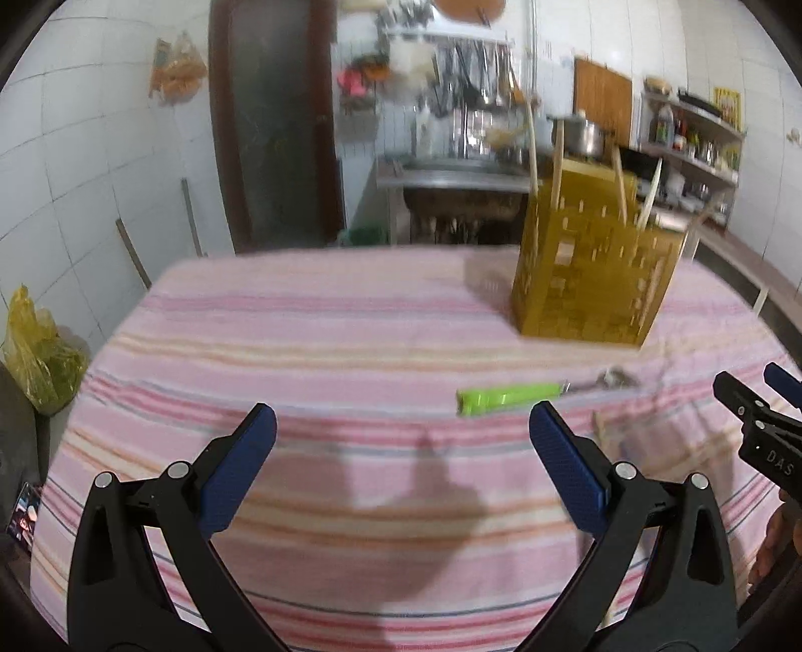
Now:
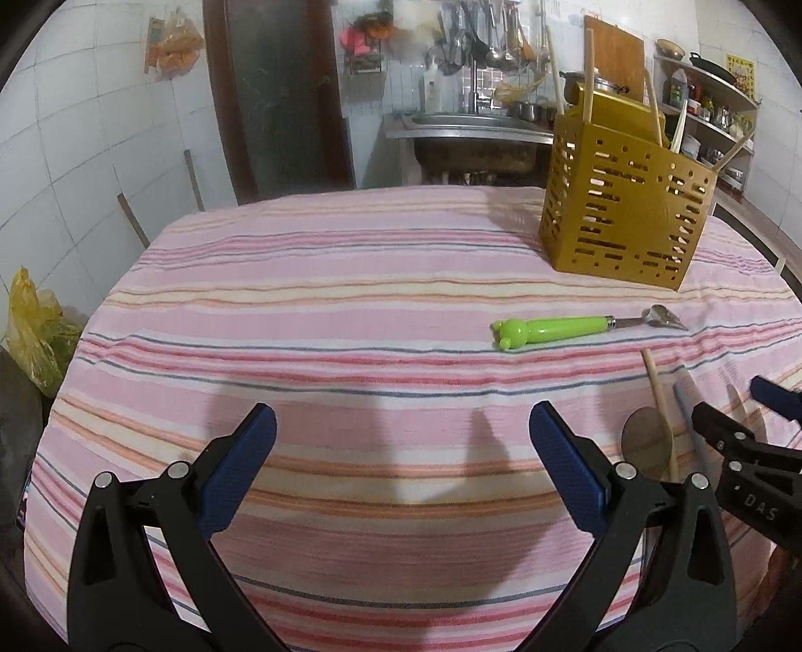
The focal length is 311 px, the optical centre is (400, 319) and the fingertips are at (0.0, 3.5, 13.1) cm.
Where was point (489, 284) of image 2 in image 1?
[458, 353]
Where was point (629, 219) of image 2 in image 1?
[592, 287]
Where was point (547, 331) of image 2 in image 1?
[505, 398]
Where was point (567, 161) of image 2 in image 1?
[536, 238]
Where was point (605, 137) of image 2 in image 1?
[570, 217]
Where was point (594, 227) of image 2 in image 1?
[559, 295]
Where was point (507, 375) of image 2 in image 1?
[467, 439]
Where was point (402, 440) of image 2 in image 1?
[381, 488]
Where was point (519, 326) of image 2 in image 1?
[479, 395]
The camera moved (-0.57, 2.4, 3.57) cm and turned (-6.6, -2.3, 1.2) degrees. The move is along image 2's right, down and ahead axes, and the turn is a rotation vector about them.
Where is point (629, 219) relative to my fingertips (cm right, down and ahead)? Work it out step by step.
In image 1: (592, 287)
Lens distortion: too large to triangulate
Depth ≈ 19.2 cm
Right of the camera ≈ 18.7 cm
Down from the camera ≈ -8.2 cm
From the fingertips = (right, down, depth) − fingertips = (18.7, -8.2, 19.2) − (0.0, 3.5, 13.1) = (18.7, -11.7, 6.1) cm
Between the fingers? no
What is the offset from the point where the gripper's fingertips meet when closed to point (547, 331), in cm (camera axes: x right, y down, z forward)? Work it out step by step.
In image 1: (505, 398)
Lens distortion: too large to triangulate
Depth ≈ 17.8 cm
Right of the camera ≈ 9.2 cm
Down from the camera ≈ 0.7 cm
From the fingertips = (right, down, depth) − fingertips = (9.2, 0.7, 17.8) − (0.0, 3.5, 13.1) = (9.2, -2.8, 4.7) cm
Between the fingers? no
